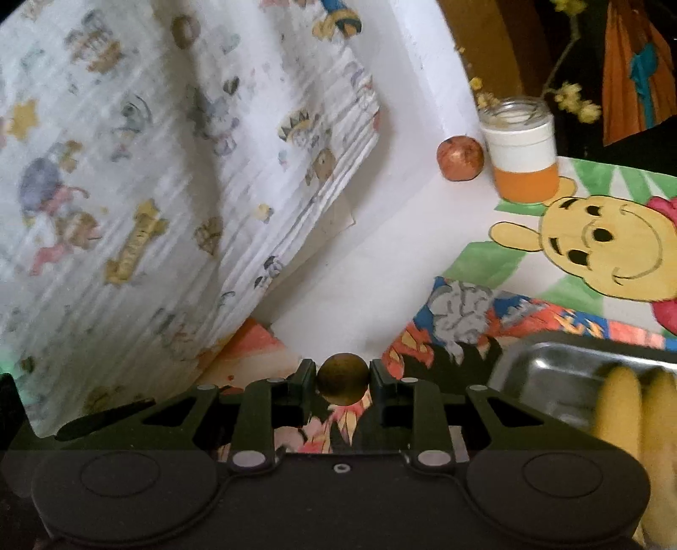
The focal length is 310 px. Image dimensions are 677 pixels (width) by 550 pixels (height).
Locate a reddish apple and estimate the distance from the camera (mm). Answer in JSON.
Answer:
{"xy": [460, 158], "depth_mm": 355}

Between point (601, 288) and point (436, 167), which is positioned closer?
point (601, 288)

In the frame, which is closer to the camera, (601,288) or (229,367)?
(601,288)

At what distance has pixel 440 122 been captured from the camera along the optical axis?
41.2cm

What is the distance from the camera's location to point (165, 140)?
0.191 m

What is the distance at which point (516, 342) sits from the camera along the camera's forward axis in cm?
19.0

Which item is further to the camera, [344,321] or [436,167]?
[436,167]

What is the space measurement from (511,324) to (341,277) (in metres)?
0.186

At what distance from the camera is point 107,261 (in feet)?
0.618

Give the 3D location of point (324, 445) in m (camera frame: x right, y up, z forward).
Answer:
(-0.013, -0.108, 0.204)

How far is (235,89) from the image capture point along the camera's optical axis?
0.734 feet

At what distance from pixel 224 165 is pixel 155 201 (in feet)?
0.232

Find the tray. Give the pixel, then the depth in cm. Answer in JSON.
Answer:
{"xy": [558, 360], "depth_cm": 16.8}

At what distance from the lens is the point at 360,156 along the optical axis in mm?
311

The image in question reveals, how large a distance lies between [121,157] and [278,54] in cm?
15.9

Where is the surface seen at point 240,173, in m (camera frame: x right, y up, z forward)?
(-0.090, 0.105, 0.255)

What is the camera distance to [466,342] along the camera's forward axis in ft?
0.726

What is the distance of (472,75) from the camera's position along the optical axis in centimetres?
31.7

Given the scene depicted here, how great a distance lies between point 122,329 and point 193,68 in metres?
0.224

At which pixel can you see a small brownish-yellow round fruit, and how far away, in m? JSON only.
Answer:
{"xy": [342, 378], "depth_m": 0.128}
